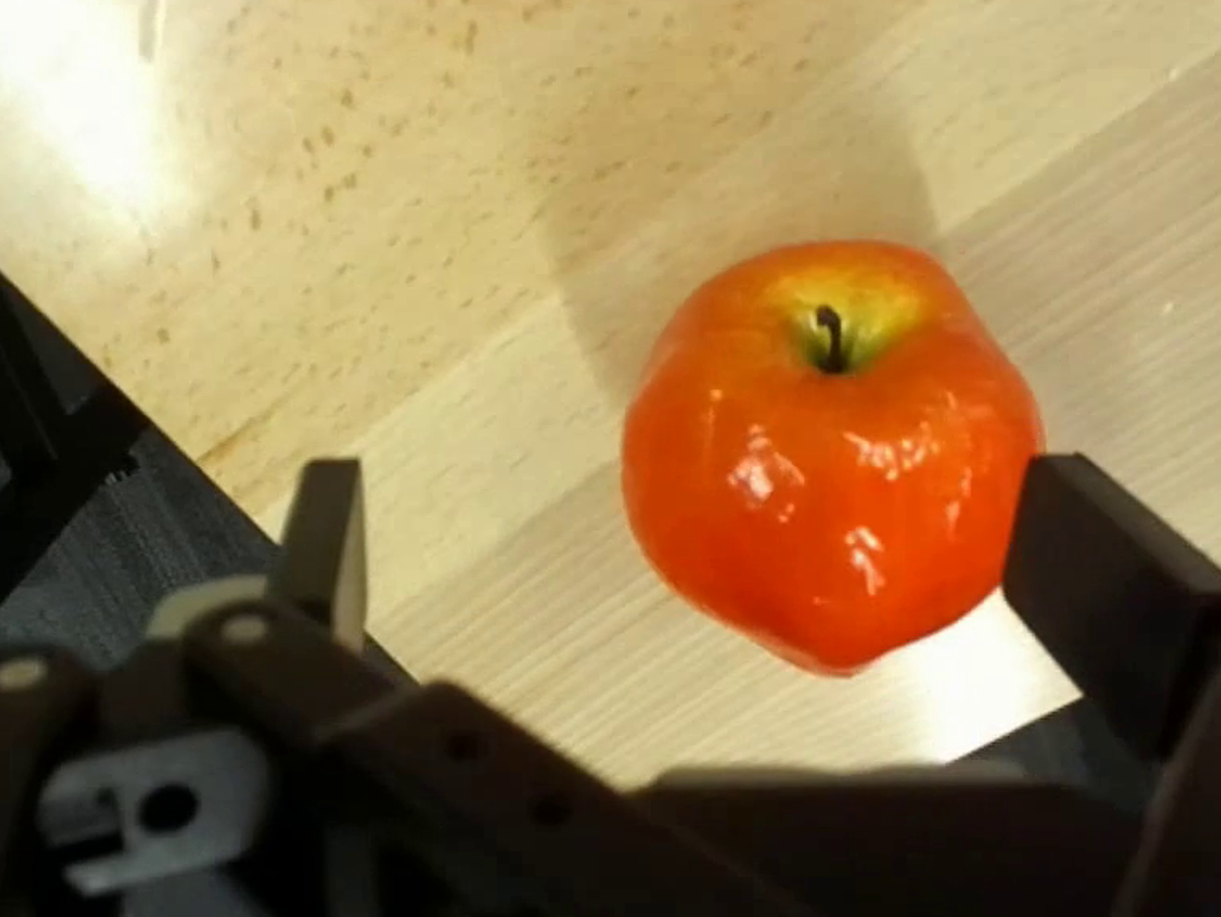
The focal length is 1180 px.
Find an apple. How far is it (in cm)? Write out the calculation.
Pixel: (835, 432)
Endpoints: (703, 284), (945, 623)
Apparent span = √((945 - 703)² + (623 - 284)²) = 417 px
Actual span ≈ 7.5 cm
Depth = focal length · actual span / apparent span = 1180 · 7.5 / 417 = 21.2 cm
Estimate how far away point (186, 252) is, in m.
0.266
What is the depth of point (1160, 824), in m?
0.078
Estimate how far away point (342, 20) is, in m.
0.239
